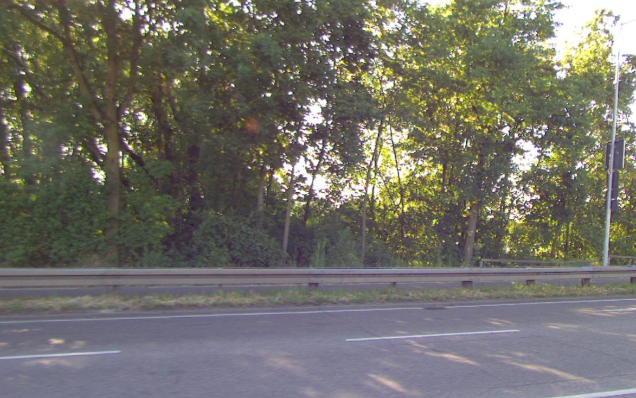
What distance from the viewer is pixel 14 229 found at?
45.7ft

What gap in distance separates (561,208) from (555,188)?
39.6 inches

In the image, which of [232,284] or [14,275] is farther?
[232,284]

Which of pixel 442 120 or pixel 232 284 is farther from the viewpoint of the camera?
pixel 442 120

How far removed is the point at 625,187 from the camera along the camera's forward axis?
22244 millimetres

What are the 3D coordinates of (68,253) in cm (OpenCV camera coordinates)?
(-615, 135, 1439)

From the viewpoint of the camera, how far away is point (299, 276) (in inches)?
459

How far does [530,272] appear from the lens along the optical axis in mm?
13177

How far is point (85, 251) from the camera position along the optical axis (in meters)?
14.3

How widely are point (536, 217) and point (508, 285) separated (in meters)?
7.57

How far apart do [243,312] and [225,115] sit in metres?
4.20

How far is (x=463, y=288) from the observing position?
12654 mm

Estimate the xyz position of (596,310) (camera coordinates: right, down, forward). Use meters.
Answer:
(5.89, 2.25, 10.52)

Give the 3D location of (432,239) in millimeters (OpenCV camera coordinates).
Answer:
(4030, 1356, 18431)

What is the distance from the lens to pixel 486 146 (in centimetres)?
1624

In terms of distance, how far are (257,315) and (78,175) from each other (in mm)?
6375

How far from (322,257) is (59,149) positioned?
26.3 feet

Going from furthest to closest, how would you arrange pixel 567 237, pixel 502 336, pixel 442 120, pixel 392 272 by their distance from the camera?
1. pixel 567 237
2. pixel 442 120
3. pixel 392 272
4. pixel 502 336

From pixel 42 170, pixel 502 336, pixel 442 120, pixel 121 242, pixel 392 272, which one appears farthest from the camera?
pixel 442 120

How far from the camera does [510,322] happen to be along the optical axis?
30.3 feet

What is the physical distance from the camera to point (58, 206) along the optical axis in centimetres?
1382

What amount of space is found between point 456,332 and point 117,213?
979cm

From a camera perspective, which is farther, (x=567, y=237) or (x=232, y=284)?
(x=567, y=237)
